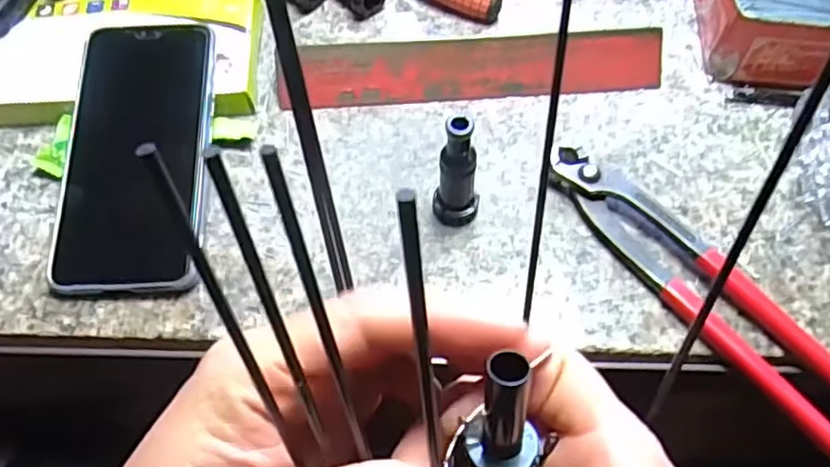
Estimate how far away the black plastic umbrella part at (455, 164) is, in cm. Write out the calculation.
Edge pixels: (455, 116), (455, 226)
Actual size across the view ≈ 5.6 cm
Size in pixels = 226 - 116 = 110 px
Focal length ≈ 650 px
Depth = focal length × actual size / size in pixels = 650 × 5.6 / 110 = 33.1 cm
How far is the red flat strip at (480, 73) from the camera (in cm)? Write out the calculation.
Edge pixels: (304, 78), (662, 58)
Actual size across the view ≈ 21.4 cm
Size in pixels = √((662 - 304)² + (78 - 58)²) = 359 px
Depth = focal length × actual size / size in pixels = 650 × 21.4 / 359 = 38.7 cm
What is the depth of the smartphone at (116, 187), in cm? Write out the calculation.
Edge pixels: (147, 25), (121, 291)
Actual size across the view ≈ 14.4 cm
Size in pixels = √((147 - 121)² + (291 - 25)²) = 267 px
Depth = focal length × actual size / size in pixels = 650 × 14.4 / 267 = 35.1 cm
